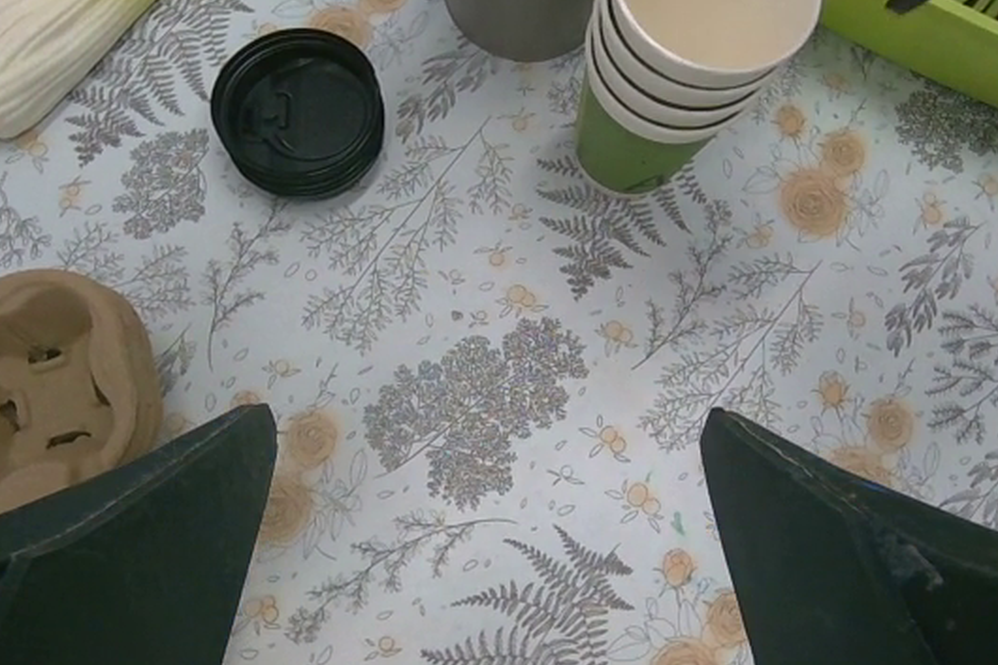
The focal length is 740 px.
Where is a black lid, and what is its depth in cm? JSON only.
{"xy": [298, 112], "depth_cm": 41.5}
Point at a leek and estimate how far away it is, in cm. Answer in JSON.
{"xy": [40, 29], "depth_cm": 40.7}
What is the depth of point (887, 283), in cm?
45.0
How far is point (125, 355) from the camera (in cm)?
33.5
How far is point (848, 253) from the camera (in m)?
0.452
